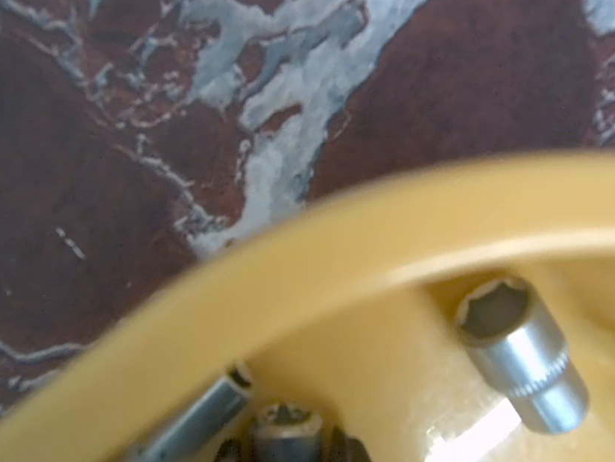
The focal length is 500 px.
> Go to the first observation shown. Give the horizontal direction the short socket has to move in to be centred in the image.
Left.
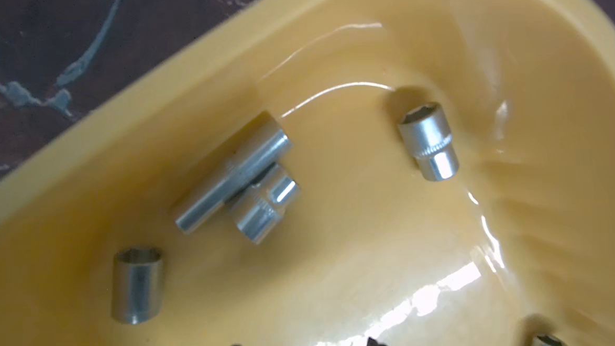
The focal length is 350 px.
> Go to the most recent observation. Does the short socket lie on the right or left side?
Right.
